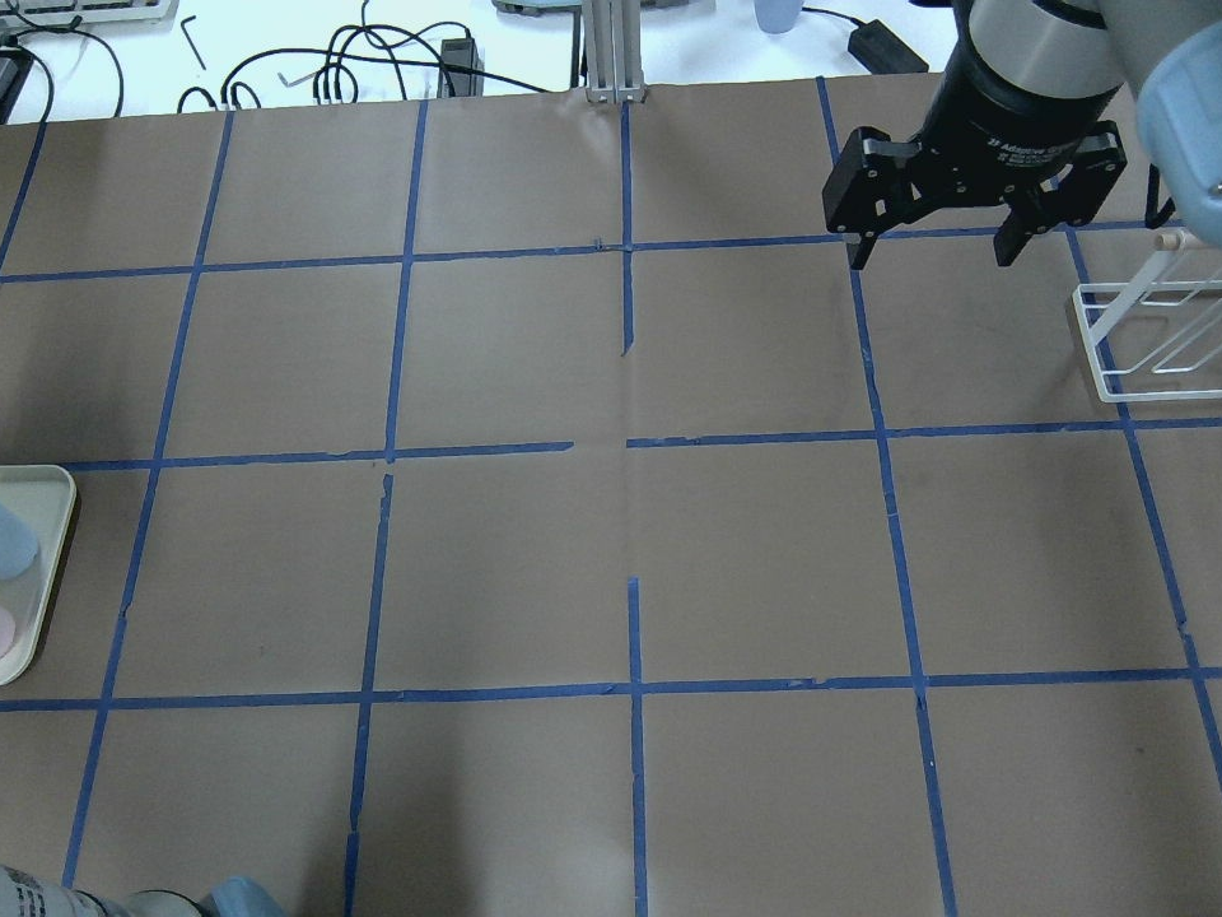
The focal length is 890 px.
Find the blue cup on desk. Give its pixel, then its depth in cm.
(772, 15), 119.5 cm
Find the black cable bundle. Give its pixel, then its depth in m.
(343, 55), 1.188 m
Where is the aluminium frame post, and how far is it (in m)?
(614, 63), 1.010 m
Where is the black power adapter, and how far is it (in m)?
(872, 43), 1.170 m
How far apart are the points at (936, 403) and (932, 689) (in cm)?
28.2
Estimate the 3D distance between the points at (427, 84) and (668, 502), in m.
0.72
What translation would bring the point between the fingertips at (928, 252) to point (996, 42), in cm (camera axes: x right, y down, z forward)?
-3.5, -4.9, -18.0
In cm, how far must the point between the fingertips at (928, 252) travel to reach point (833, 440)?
32.9
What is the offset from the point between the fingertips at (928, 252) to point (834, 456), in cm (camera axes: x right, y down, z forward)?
1.7, 12.8, 30.4
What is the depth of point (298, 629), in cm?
82.9
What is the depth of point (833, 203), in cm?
51.4
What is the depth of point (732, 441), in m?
0.88
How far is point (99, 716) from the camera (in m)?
0.80
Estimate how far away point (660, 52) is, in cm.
120.9
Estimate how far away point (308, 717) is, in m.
0.79
